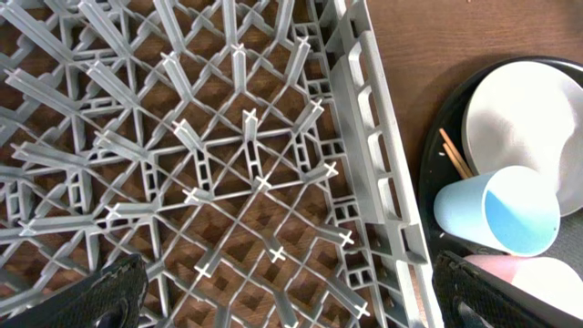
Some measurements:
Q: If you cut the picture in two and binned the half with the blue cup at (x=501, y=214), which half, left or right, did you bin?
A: right
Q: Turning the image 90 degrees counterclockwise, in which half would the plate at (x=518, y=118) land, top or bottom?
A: top
